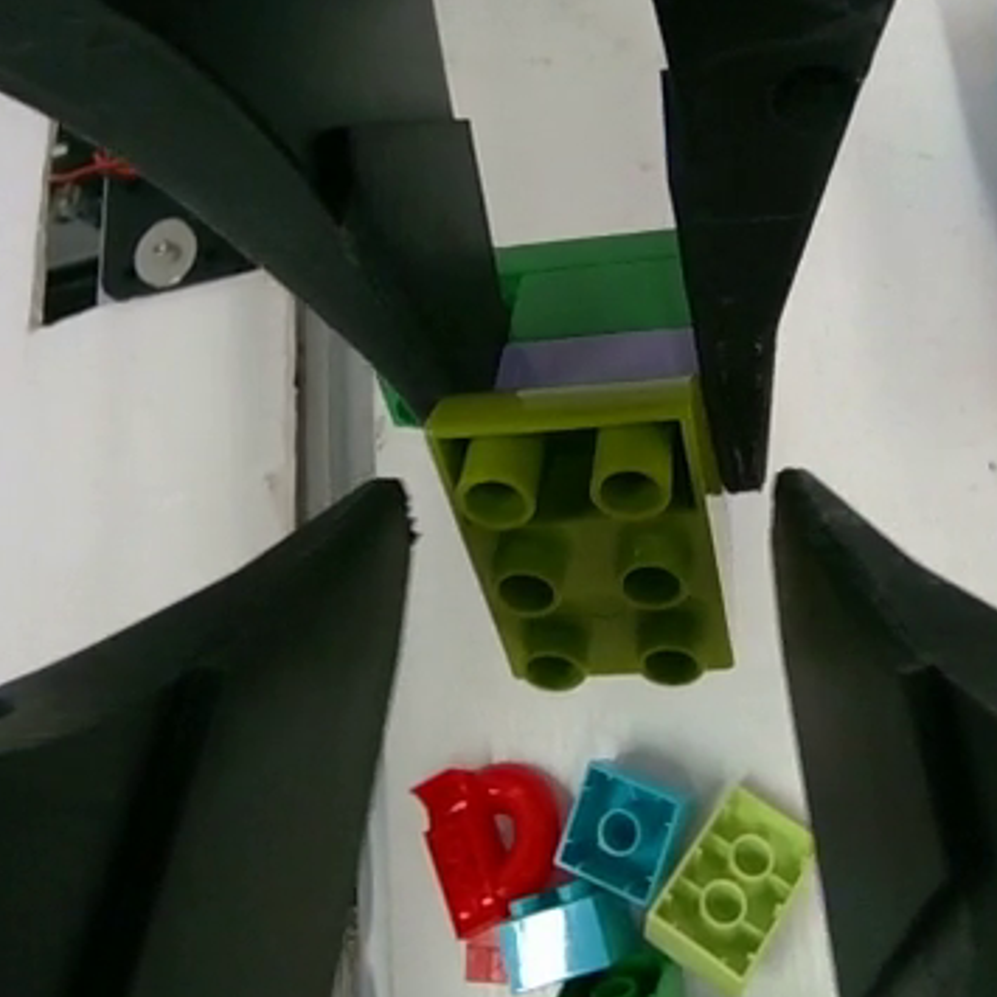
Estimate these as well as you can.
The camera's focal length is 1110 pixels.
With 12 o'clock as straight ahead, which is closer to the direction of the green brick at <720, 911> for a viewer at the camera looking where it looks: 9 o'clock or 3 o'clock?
3 o'clock
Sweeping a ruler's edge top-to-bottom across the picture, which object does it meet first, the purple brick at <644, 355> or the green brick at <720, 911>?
the purple brick
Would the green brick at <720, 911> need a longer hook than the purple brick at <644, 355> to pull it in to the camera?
yes
